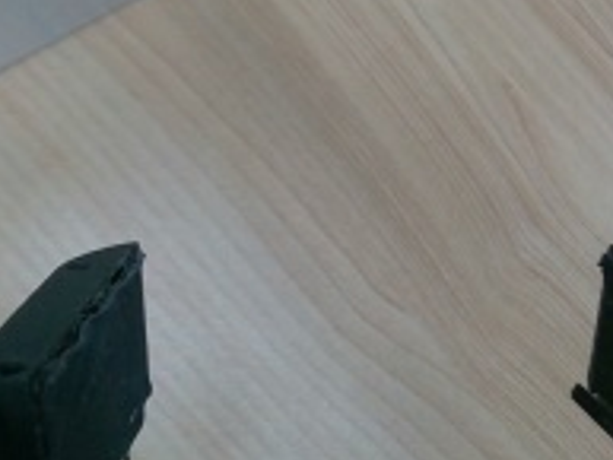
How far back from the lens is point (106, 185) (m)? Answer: Close to 0.199 meters.
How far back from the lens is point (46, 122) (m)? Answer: Close to 0.198 meters.
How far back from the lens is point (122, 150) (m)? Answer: Close to 0.203 meters.
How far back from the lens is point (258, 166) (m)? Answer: Close to 0.217 meters.
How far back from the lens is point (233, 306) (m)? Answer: Close to 0.201 meters.
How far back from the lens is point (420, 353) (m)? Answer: Close to 0.216 meters.
